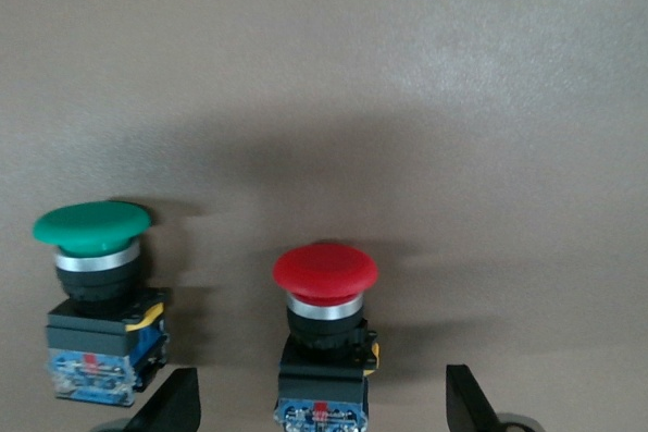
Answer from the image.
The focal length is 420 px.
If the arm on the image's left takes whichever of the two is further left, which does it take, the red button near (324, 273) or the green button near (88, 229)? the green button
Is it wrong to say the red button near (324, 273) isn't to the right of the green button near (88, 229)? yes
